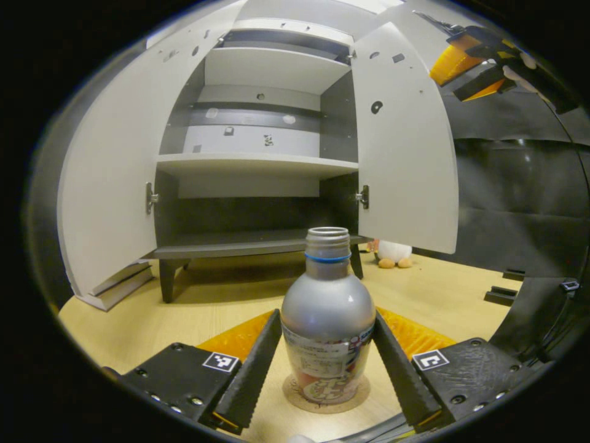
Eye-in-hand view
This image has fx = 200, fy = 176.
Question: How far off is the bottle at <327, 320> from whoever took this picture?
[A] 2.0 in
[B] 10.7 in
[C] 3.5 in
[D] 6.1 in
Answer: [C] 3.5 in

Question: How far off is the small plush toy at <394, 252> from whoever took this picture?
[A] 32.5 in
[B] 20.1 in
[C] 12.4 in
Answer: [B] 20.1 in

Question: How far off is the surface at <168, 250> from whoever took this picture?
[A] 57.8 in
[B] 12.6 in
[C] 27.0 in
[D] 5.9 in
Answer: [B] 12.6 in

Question: How far off is the wooden table at <439, 295> from whoever took this picture?
[A] 12.4 in
[B] 19.1 in
Answer: [A] 12.4 in

Question: How far off is the surface at <203, 249> from whoever took this picture?
[A] 13.4 in
[B] 6.3 in
Answer: [A] 13.4 in

Question: How far off is the surface at <339, 245> from whoever took this picture?
[A] 6.0 in
[B] 4.0 in
Answer: [B] 4.0 in

Question: The surface at <335, 199> and the surface at <359, 107>: which of them is farther from the lens?
[A] the surface at <359, 107>
[B] the surface at <335, 199>
Answer: [B] the surface at <335, 199>

